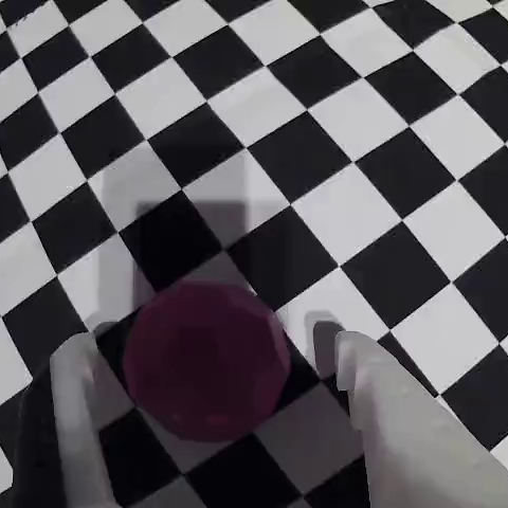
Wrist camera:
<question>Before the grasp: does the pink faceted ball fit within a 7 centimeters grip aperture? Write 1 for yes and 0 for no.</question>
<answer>1</answer>
